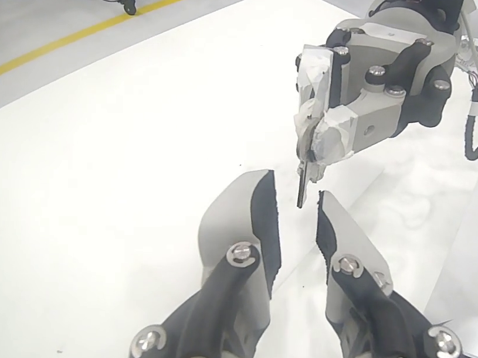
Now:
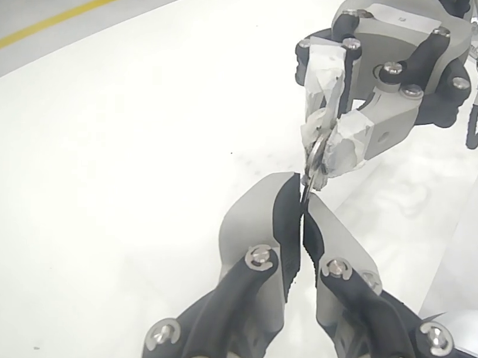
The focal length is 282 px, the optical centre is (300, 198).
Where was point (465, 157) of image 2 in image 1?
[467, 168]
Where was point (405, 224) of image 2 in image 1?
[408, 230]
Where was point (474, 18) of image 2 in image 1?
[464, 36]
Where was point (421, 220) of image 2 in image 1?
[423, 227]
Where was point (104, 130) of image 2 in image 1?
[122, 148]
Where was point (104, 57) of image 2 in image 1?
[119, 79]
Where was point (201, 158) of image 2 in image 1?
[213, 172]
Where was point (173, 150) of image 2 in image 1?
[187, 165]
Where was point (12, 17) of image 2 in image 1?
[23, 39]
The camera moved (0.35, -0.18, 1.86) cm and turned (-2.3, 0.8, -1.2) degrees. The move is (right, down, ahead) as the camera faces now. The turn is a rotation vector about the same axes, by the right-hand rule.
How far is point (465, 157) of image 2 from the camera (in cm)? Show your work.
In image 1: (467, 168)
Lens distortion: small
Corrected for the turn = (467, 168) rotated by (2.3, -0.8, 1.2) degrees = (463, 160)
Disparity in y = 160 - 157 = 3 px, too small to triangulate
Depth: about 41.8 cm
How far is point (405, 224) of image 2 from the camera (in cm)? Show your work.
In image 1: (408, 230)
Lens distortion: small
Corrected for the turn = (408, 230) rotated by (2.3, -0.8, 1.2) degrees = (403, 221)
Disparity in y = 221 - 224 = -3 px, too small to triangulate
Depth: about 33.9 cm
